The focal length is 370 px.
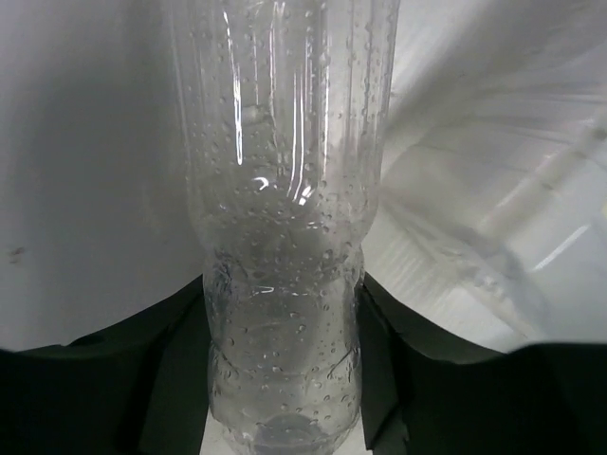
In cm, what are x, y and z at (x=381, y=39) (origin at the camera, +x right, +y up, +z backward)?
(2.8, 7.0, -13.2)

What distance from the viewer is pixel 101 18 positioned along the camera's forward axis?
119 millimetres

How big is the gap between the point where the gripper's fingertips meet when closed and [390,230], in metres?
0.048

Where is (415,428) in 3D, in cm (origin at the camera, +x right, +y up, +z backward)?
(2.0, -3.6, -6.7)

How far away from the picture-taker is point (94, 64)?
12.3 cm

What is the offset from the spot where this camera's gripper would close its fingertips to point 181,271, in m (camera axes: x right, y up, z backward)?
(-0.043, 0.001, -0.001)

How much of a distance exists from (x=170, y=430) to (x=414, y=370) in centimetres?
6.1

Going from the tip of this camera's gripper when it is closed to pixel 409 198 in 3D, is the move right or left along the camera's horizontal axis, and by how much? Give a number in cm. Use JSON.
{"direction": "right", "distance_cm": 5.1}

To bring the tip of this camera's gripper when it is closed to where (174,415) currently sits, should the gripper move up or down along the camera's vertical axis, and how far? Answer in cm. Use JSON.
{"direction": "down", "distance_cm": 2.9}

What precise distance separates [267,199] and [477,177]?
0.104 metres

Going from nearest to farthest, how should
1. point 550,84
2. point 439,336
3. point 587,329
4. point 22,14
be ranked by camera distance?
point 439,336, point 22,14, point 550,84, point 587,329

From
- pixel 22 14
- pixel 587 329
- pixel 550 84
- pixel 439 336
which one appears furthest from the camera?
pixel 587 329

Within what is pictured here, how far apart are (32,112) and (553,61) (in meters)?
0.198

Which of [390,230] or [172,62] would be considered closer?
[172,62]

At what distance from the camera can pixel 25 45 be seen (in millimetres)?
118

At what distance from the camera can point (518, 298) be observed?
7.30 inches

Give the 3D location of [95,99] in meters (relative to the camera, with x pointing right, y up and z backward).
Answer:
(-0.072, 0.046, -0.126)

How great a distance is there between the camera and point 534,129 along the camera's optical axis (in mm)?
158

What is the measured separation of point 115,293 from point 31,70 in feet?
0.274

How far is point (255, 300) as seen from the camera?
0.113 meters

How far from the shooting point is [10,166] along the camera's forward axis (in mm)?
128

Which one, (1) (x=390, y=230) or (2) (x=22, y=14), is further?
(1) (x=390, y=230)

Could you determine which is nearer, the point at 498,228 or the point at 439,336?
the point at 439,336

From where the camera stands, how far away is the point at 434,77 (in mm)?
144

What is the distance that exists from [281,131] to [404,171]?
74 mm

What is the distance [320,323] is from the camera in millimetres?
116
